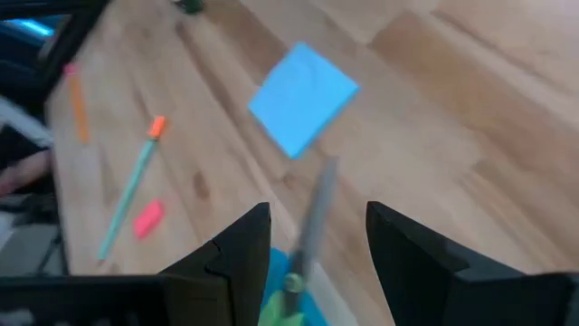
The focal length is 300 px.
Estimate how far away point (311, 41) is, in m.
0.25
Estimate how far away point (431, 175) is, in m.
0.18
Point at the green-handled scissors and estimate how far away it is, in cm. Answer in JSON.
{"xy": [282, 313], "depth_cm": 18.5}
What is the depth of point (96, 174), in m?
0.41
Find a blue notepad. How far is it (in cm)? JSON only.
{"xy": [302, 96], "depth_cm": 24.1}
